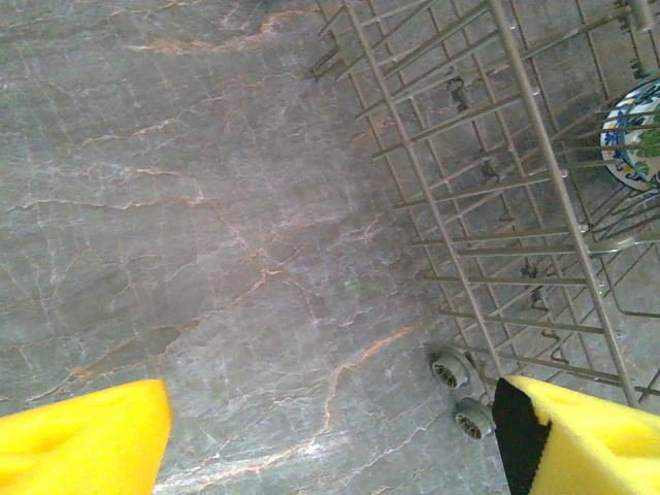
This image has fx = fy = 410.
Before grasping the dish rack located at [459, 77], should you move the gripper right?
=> Yes.
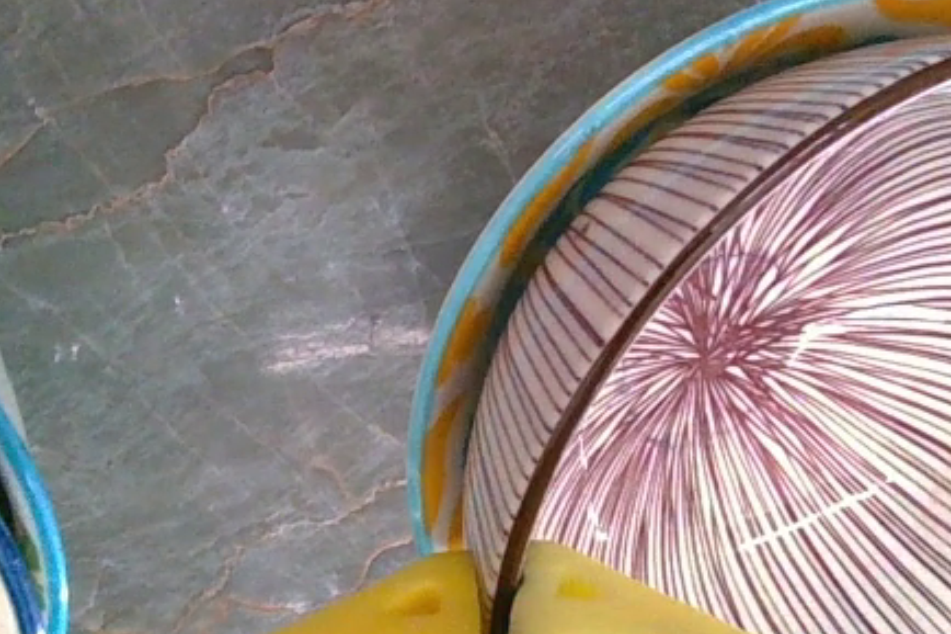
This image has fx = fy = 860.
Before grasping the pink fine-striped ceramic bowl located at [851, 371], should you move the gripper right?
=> Yes.
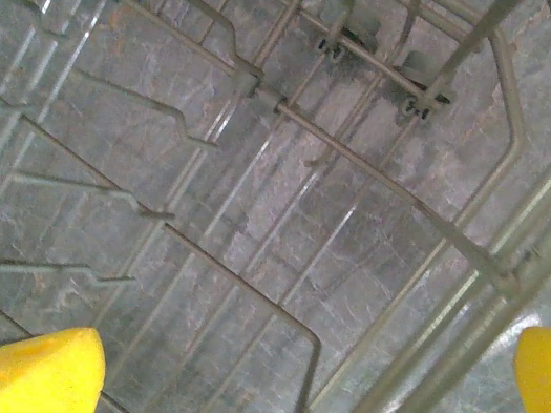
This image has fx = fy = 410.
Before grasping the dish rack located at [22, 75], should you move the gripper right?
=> No.
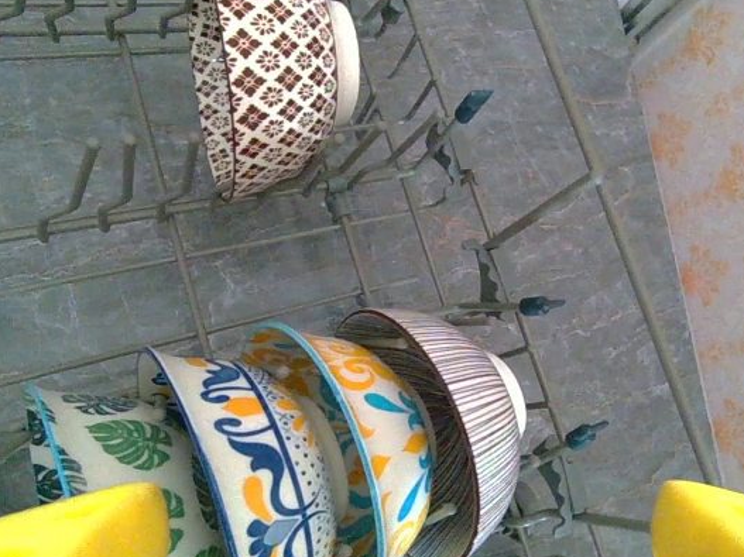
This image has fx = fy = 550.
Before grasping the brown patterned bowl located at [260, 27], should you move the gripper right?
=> No.
